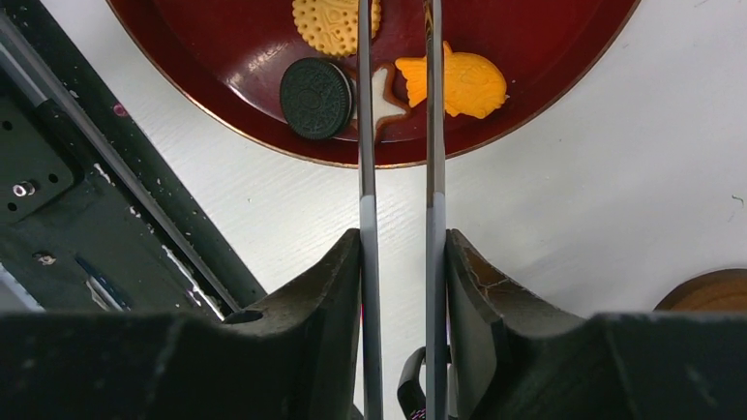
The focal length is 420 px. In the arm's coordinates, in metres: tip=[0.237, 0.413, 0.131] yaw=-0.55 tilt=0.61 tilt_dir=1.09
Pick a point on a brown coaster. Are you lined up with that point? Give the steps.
Brown coaster: pixel (739, 289)
Spot straight below the gripper: (415, 163)
Offset right in the image ≈ 0.211 m
Offset up in the image ≈ -0.080 m
Image right, in the arm's axes = (cos(yaw), sin(yaw)) = (cos(-0.55), sin(-0.55)) = (0.853, -0.523)
Image up, in the arm's axes = (-sin(yaw), cos(yaw)) = (0.523, 0.853)
Move = offset right * image right + offset up * image up = 0.211 * (0.853, -0.523) + (-0.080) * (0.523, 0.853) = (0.138, -0.179) m
New position = tip + move = (0.237, 0.413) + (0.138, -0.179) = (0.375, 0.234) m
Distance to move = sqrt(0.138^2 + (-0.179)^2) = 0.226 m
Lined up (within 0.02 m)? 0.226 >= 0.02, so no
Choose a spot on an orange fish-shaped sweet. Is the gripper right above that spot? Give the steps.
Orange fish-shaped sweet: pixel (474, 78)
Spot straight below the gripper: (415, 163)
Offset right in the image ≈ 0.032 m
Offset up in the image ≈ 0.053 m
Image right, in the arm's axes = (cos(yaw), sin(yaw)) = (cos(-0.55), sin(-0.55)) = (0.853, -0.523)
Image up, in the arm's axes = (-sin(yaw), cos(yaw)) = (0.523, 0.853)
Move = offset right * image right + offset up * image up = 0.032 * (0.853, -0.523) + 0.053 * (0.523, 0.853) = (0.055, 0.028) m
New position = tip + move = (0.237, 0.413) + (0.055, 0.028) = (0.292, 0.441) m
Distance to move = sqrt(0.055^2 + 0.028^2) = 0.062 m
Lined up (within 0.02 m)? 0.062 >= 0.02, so no
